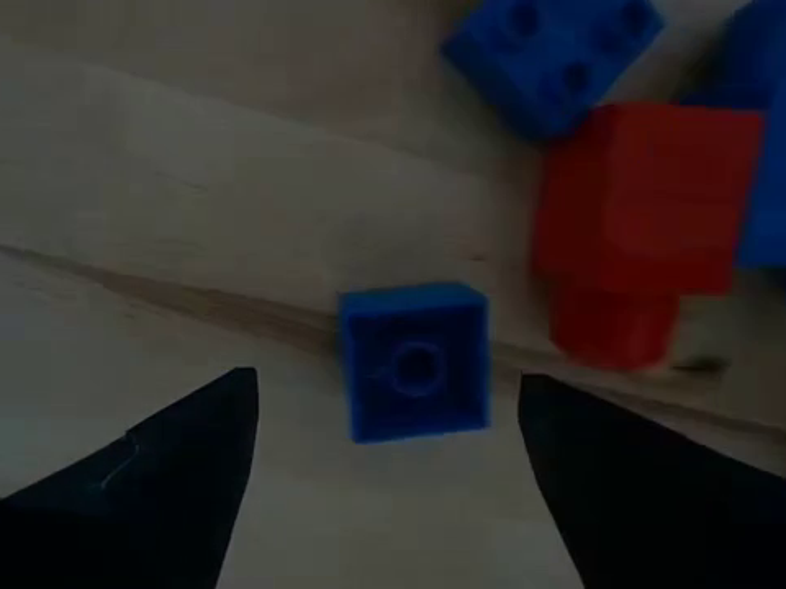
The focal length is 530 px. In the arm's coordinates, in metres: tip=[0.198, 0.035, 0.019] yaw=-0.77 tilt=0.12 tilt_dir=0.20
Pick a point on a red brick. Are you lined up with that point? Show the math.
Red brick: pixel (642, 215)
Going straight down, the gripper lands at: (386, 362)
Error right in the picture: about 0.052 m
Error up in the picture: about 0.034 m
Picture right, in the arm's axes = (cos(yaw), sin(yaw)) = (cos(-0.77), sin(-0.77)) = (0.718, -0.696)
Picture up, in the arm's axes = (-sin(yaw), cos(yaw)) = (0.696, 0.718)
Move = error right * picture right + error up * picture up = 0.052 * (0.718, -0.696) + 0.034 * (0.696, 0.718) = (0.061, -0.012) m
Goal = tip + move = (0.198, 0.035) + (0.061, -0.012) = (0.259, 0.023) m
Distance to move = sqrt(0.061^2 + (-0.012)^2) = 0.062 m
Lined up (within 0.02 m)? 0.062 >= 0.02, so no
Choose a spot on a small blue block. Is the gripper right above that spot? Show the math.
Small blue block: pixel (416, 360)
Going straight down, the gripper lands at: (386, 362)
Error right in the picture: about 0.008 m
Error up in the picture: about -0.001 m
Picture right, in the arm's axes = (cos(yaw), sin(yaw)) = (cos(-0.77), sin(-0.77)) = (0.718, -0.696)
Picture up, in the arm's axes = (-sin(yaw), cos(yaw)) = (0.696, 0.718)
Move = error right * picture right + error up * picture up = 0.008 * (0.718, -0.696) + (-0.001) * (0.696, 0.718) = (0.005, -0.006) m
Goal = tip + move = (0.198, 0.035) + (0.005, -0.006) = (0.203, 0.029) m
Distance to move = sqrt(0.005^2 + (-0.006)^2) = 0.008 m
Lined up (within 0.02 m)? 0.008 < 0.02, so yes
